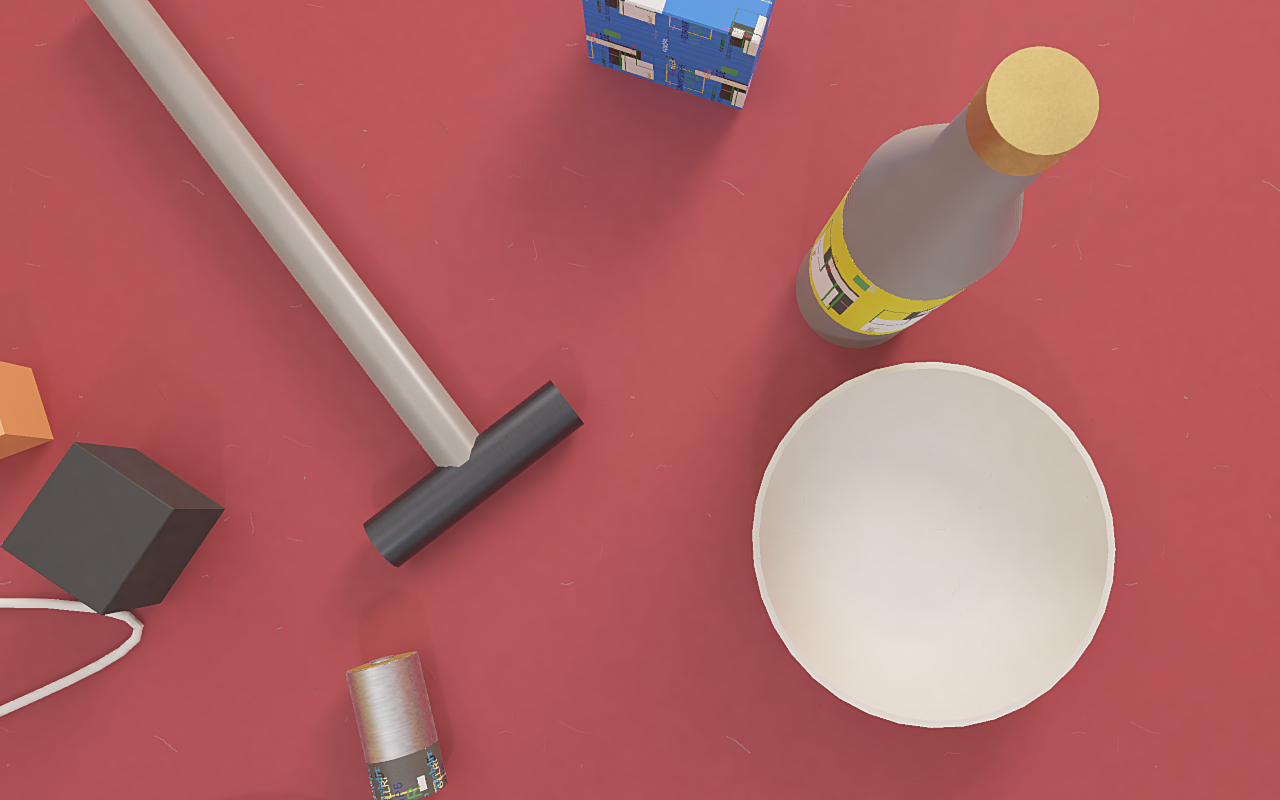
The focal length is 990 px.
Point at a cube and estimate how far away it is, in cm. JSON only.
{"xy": [112, 528], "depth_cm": 42.9}
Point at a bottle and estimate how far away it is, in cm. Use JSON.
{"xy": [943, 201], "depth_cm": 31.5}
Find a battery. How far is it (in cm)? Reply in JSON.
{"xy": [397, 728], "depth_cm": 44.0}
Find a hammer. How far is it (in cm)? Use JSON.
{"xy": [346, 305], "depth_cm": 46.8}
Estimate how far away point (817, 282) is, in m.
0.44
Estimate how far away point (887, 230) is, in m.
0.34
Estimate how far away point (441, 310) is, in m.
0.49
